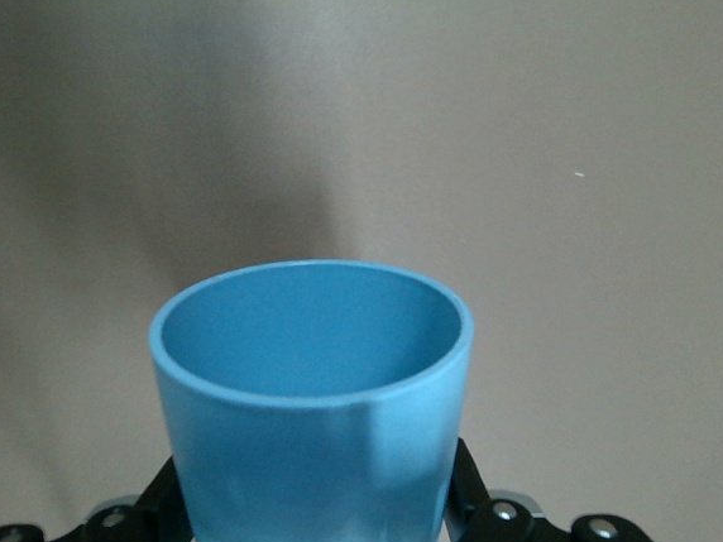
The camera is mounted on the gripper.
Check: the spot at x=504, y=100 nearer than 0.1 m to camera?
No
If I drew a straight line from the spot at x=436, y=89 to the spot at x=504, y=100, how long would it be? Tell me briefly.
Going straight from the spot at x=436, y=89 to the spot at x=504, y=100 covers 0.036 m.
i need the depth for the spot at x=387, y=452
Tell me briefly.
Along the camera's viewing axis, the spot at x=387, y=452 is 0.104 m out.
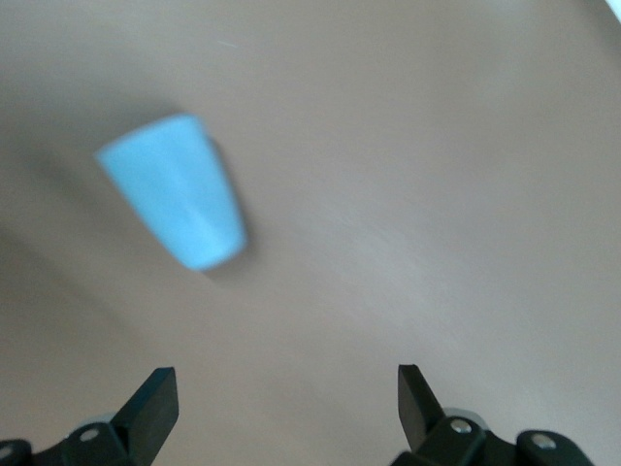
Check: the spot at x=401, y=249 nearer than 0.2 m to camera?
No
If I drew a straight line from the spot at x=517, y=447 to the spot at x=218, y=231, how long would it be? Tell me briefly.
Going straight from the spot at x=517, y=447 to the spot at x=218, y=231 covers 0.250 m.
i need the depth for the spot at x=218, y=231
Tell me briefly.
Along the camera's viewing axis, the spot at x=218, y=231 is 0.303 m out.
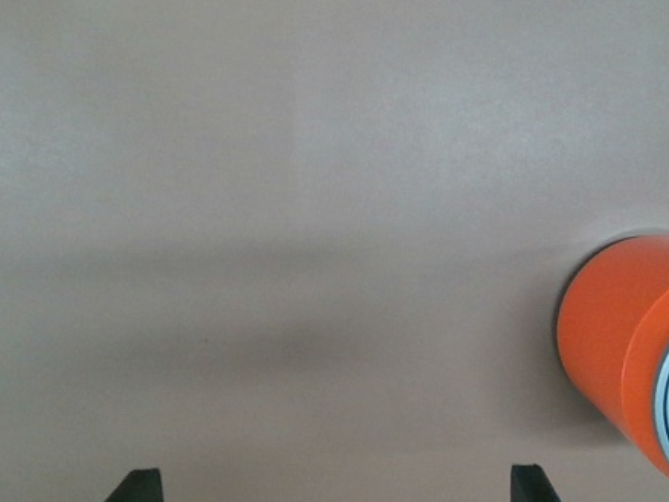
Check: the spot at x=630, y=243 nearer than 1.3 m to camera?
Yes
If I drew a straight line from the spot at x=198, y=116 to the spot at x=630, y=243, how long would it be? Tell me briefly.
Going straight from the spot at x=198, y=116 to the spot at x=630, y=243 covers 0.423 m.
i need the depth for the spot at x=198, y=116
Tell me briefly.
Along the camera's viewing axis, the spot at x=198, y=116 is 0.574 m out.
